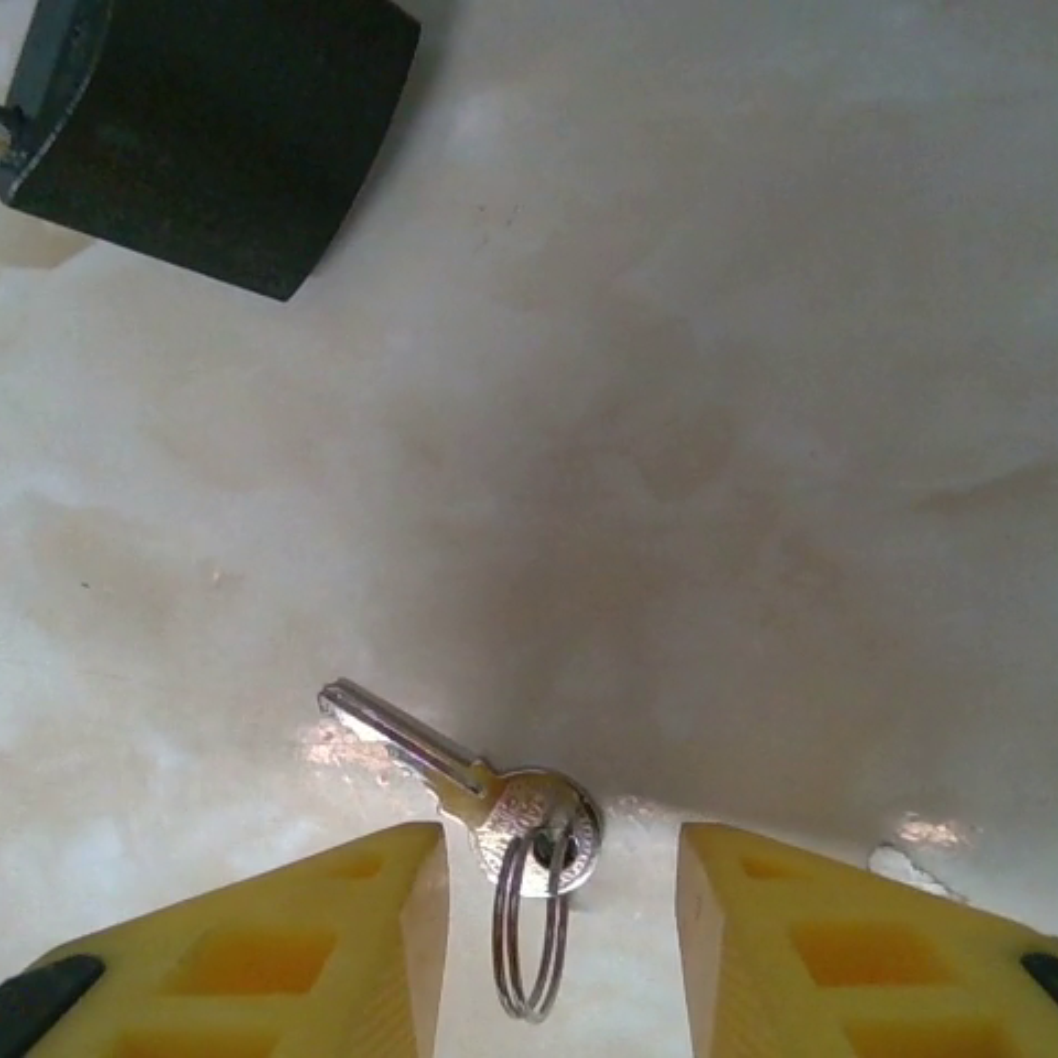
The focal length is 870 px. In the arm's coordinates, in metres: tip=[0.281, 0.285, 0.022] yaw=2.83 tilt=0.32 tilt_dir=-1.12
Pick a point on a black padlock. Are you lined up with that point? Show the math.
Black padlock: at (206, 133)
Spot straight below the gripper: (587, 802)
Gap right in the picture: about -0.030 m
Gap up in the picture: about 0.073 m
Picture right, in the arm's axes = (cos(yaw), sin(yaw)) = (cos(2.83), sin(2.83)) = (-0.952, 0.307)
Picture up, in the arm's axes = (-sin(yaw), cos(yaw)) = (-0.307, -0.952)
Move = gap right * picture right + gap up * picture up = -0.030 * (-0.952, 0.307) + 0.073 * (-0.307, -0.952) = (0.006, -0.079) m
New position = tip + move = (0.281, 0.285) + (0.006, -0.079) = (0.287, 0.206) m
Length of the move = sqrt(0.006^2 + (-0.079)^2) = 0.079 m
Lined up (within 0.02 m)? 0.079 >= 0.02, so no
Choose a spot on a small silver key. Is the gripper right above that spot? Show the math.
Small silver key: at (430, 761)
Spot straight below the gripper: (587, 802)
Gap right in the picture: about -0.020 m
Gap up in the picture: about 0.003 m
Picture right, in the arm's axes = (cos(yaw), sin(yaw)) = (cos(2.83), sin(2.83)) = (-0.952, 0.307)
Picture up, in the arm's axes = (-sin(yaw), cos(yaw)) = (-0.307, -0.952)
Move = gap right * picture right + gap up * picture up = -0.020 * (-0.952, 0.307) + 0.003 * (-0.307, -0.952) = (0.018, -0.009) m
New position = tip + move = (0.281, 0.285) + (0.018, -0.009) = (0.299, 0.276) m
Length of the move = sqrt(0.018^2 + (-0.009)^2) = 0.02012 m
Lined up (within 0.02 m)? 0.02012 >= 0.02, so no
